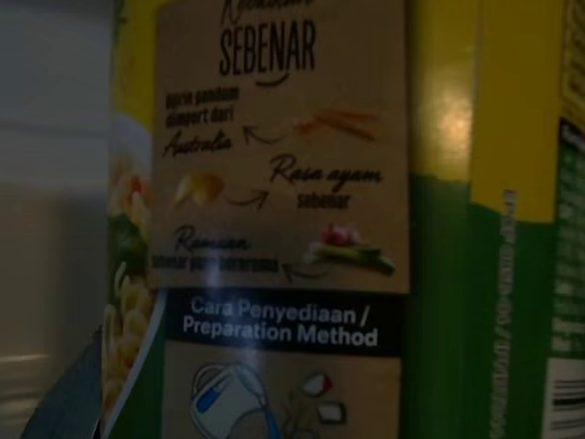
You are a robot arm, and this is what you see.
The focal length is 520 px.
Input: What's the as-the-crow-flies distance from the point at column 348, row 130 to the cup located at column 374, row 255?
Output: 15 mm
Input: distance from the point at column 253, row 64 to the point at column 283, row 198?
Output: 16 mm
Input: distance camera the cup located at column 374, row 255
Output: 60 mm
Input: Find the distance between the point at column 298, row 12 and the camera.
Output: 61 mm
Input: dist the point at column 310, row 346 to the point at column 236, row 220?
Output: 17 mm
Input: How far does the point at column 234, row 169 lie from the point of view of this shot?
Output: 62 mm
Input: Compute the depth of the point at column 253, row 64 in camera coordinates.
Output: 62 mm
